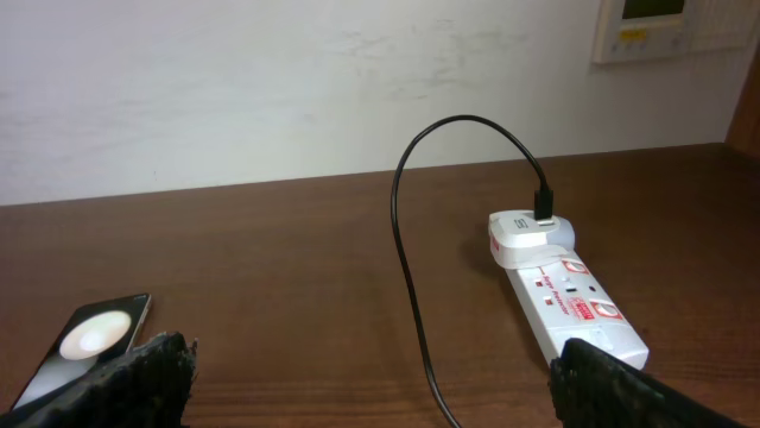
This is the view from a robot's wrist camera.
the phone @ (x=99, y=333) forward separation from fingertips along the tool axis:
19.3 centimetres
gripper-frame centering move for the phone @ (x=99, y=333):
left by 25.1 centimetres / down by 16.9 centimetres
